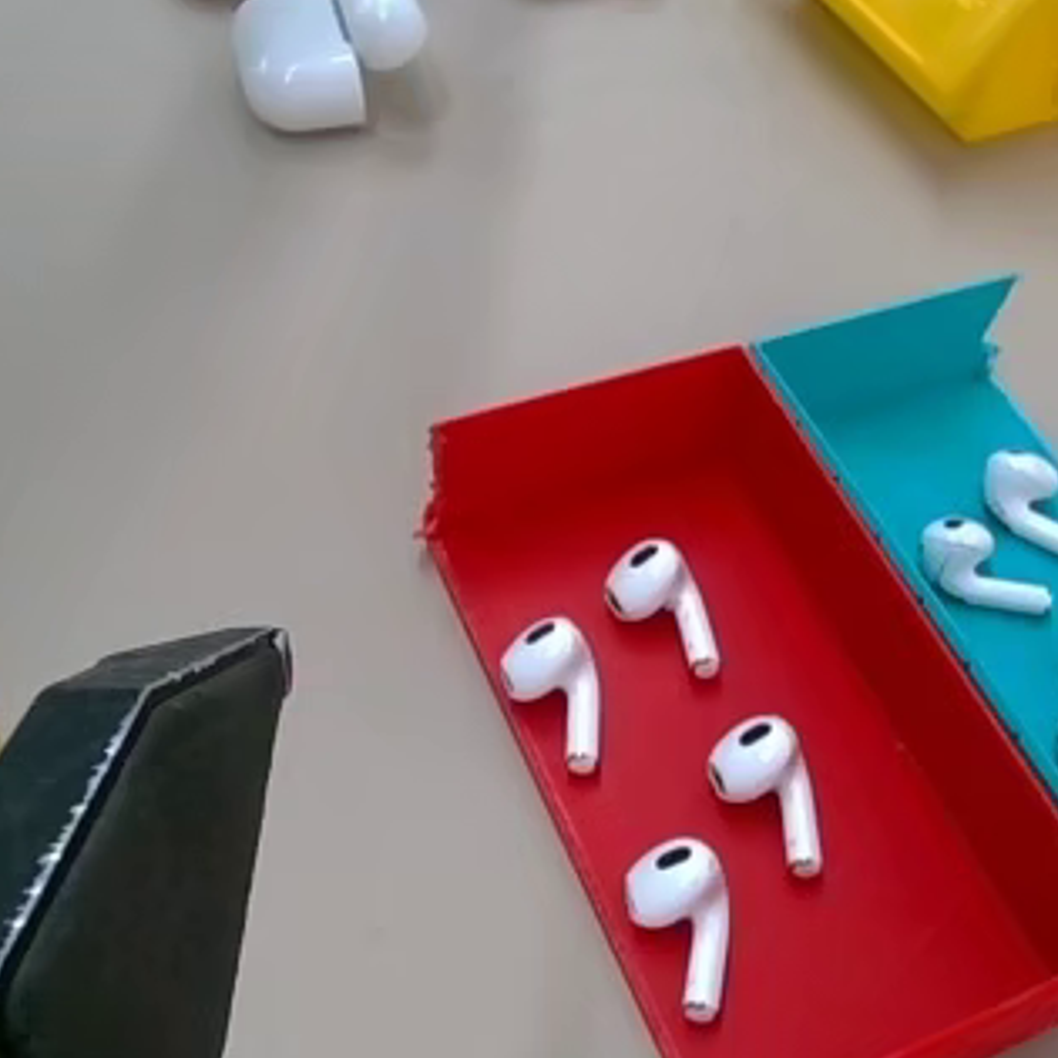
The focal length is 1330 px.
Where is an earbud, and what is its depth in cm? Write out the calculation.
Location: (646, 586)
Opposite edges: (623, 558), (716, 651)
Size in the image = sqrt((716 - 623)**2 + (651 - 558)**2) = 132 px
True size ~ 2.6 cm
Depth = focal length * true size / size in the image = 1330 * 2.6 / 132 = 26.2 cm
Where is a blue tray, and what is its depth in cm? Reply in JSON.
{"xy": [901, 404], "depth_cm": 31.0}
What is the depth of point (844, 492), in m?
0.261
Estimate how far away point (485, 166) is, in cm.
35.4
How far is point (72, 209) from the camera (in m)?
0.331
